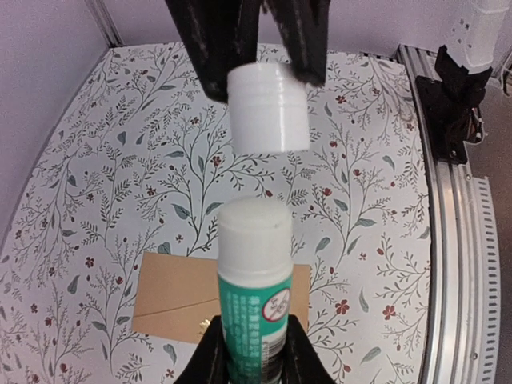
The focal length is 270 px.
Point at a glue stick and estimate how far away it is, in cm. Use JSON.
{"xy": [254, 266], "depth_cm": 5.6}
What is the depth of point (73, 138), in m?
0.448
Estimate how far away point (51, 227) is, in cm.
36.7
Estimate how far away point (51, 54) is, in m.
0.436
